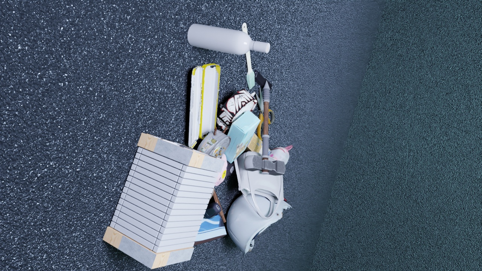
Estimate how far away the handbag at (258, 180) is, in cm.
113.3
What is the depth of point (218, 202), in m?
1.082
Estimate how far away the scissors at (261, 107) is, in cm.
125.4
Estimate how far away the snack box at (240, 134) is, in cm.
103.1
